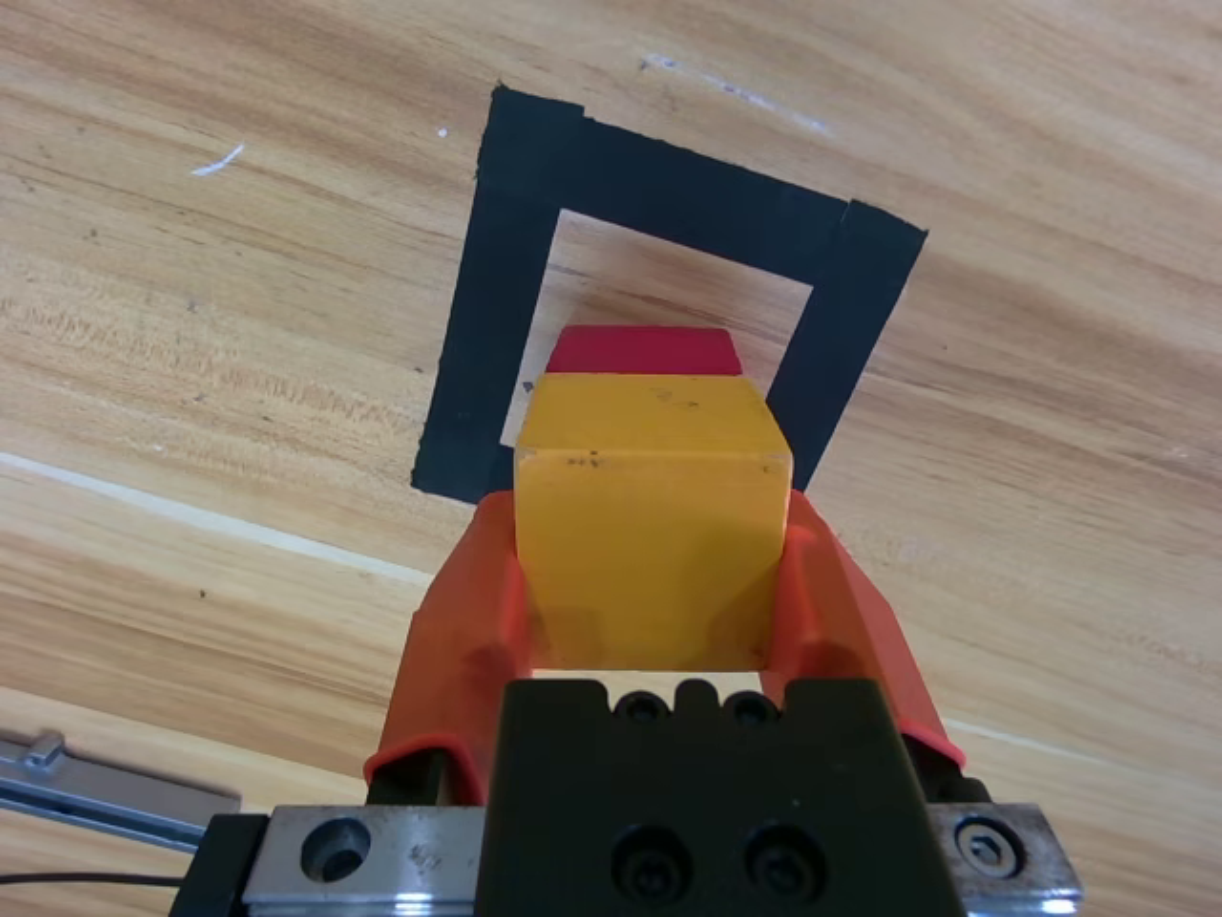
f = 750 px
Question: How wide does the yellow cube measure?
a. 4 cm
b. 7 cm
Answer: a

